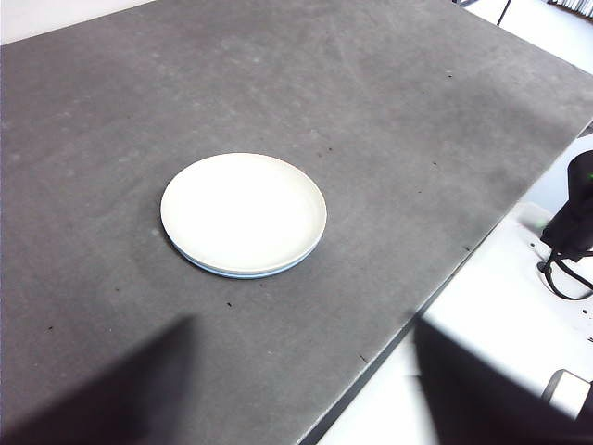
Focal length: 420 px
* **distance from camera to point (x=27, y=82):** 65.8 cm.
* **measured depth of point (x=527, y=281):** 55.0 cm.
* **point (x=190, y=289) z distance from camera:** 48.2 cm.
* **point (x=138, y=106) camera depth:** 65.9 cm.
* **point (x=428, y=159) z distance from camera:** 66.9 cm.
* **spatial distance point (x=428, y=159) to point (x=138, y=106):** 46.3 cm.
